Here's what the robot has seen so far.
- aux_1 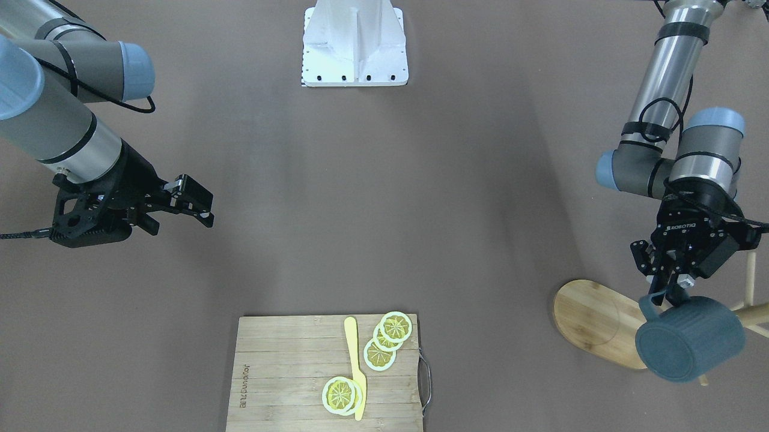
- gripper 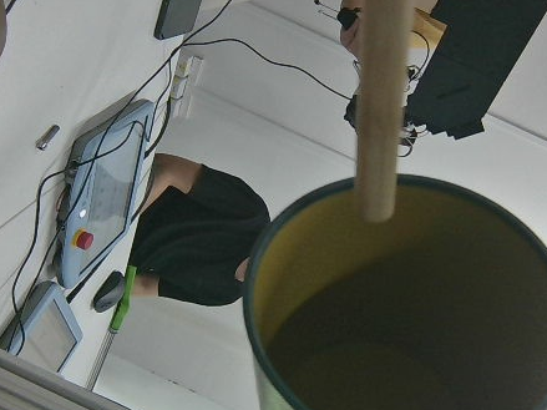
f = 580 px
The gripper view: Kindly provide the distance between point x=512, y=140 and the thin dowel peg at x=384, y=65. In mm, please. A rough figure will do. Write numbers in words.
Two thousand three hundred four millimetres
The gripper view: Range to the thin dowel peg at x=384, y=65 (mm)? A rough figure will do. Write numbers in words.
One hundred thirteen millimetres
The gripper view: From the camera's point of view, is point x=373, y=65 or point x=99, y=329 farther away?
Point x=99, y=329
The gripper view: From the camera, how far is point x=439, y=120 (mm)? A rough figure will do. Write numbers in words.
Nine hundred fifty-nine millimetres
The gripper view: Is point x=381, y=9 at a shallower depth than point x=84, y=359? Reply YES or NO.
YES
